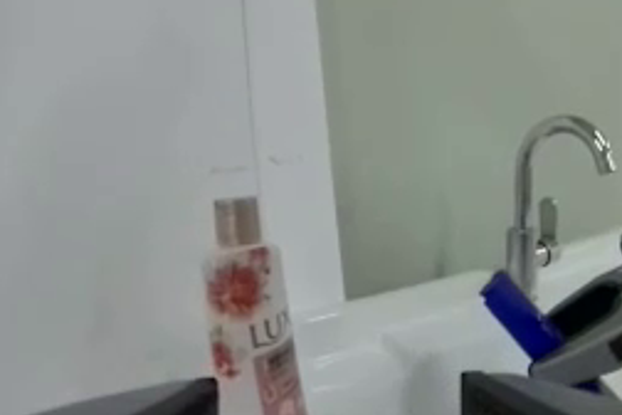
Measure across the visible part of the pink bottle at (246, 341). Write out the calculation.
Physical size ≈ 5.6 cm
Opposite edges: (209, 347), (293, 335)
Size in pixels = √((293 − 209)² + (347 − 335)²) = 85 px
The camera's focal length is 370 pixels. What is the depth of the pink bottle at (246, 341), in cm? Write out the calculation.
Depth = focal length × physical size / size in pixels = 370 × 5.6 / 85 = 24.4 cm
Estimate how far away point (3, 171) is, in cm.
35.0
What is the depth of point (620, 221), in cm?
86.1
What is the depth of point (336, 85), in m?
0.617
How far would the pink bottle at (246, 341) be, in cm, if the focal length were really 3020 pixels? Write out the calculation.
Depth = focal length × physical size / size in pixels = 3020 × 5.6 / 85 = 199.0 cm
